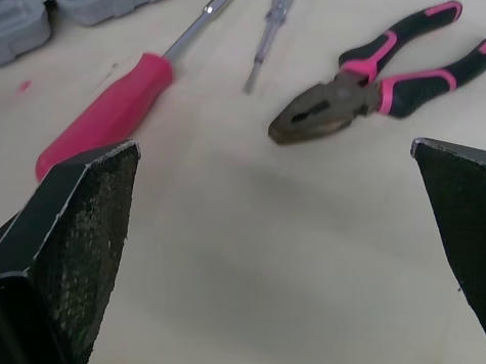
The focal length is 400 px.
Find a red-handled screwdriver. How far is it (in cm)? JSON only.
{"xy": [116, 114], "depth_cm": 19.2}
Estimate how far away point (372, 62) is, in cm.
21.3
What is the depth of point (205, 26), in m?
0.25
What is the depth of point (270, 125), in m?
0.19
